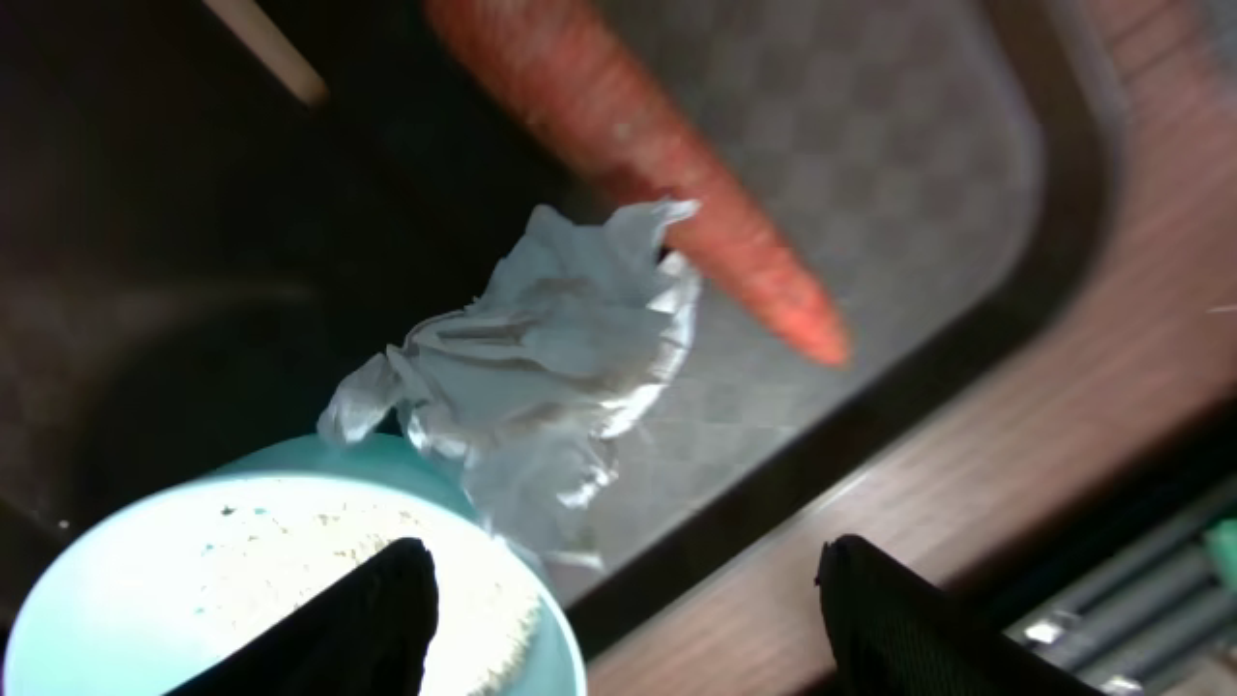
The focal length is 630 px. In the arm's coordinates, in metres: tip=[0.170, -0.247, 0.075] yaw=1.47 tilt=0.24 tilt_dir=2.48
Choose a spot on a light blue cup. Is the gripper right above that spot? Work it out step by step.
Light blue cup: pixel (101, 638)
Spot straight below the gripper: (596, 469)
Offset right in the image ≈ -0.113 m
Offset up in the image ≈ -0.045 m
Image right, in the arm's axes = (cos(yaw), sin(yaw)) = (cos(1.47), sin(1.47)) = (0.101, 0.995)
Image up, in the arm's axes = (-sin(yaw), cos(yaw)) = (-0.995, 0.101)
Move = offset right × image right + offset up × image up = -0.113 × (0.101, 0.995) + (-0.045) × (-0.995, 0.101) = (0.033, -0.117) m
Goal = tip + move = (0.170, -0.247) + (0.033, -0.117) = (0.203, -0.364) m
Distance to move = √(0.033² + (-0.117)²) = 0.122 m
Lined up (within 0.02 m)? 0.122 ≥ 0.02, so no
